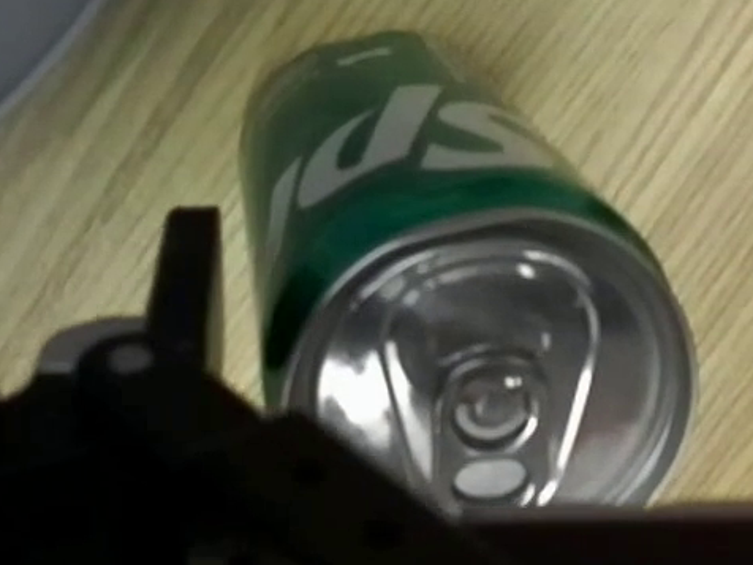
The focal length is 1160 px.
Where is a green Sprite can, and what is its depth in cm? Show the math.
Location: (473, 326)
Endpoints: (260, 294), (650, 252)
Size in the image = √((650 - 260)² + (294 - 252)²) = 392 px
Real size ≈ 5.4 cm
Distance = focal length × real size / size in the image = 1160 × 5.4 / 392 = 16.0 cm
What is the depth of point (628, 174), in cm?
25.7
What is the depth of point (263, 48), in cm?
24.4
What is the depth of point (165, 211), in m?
0.25
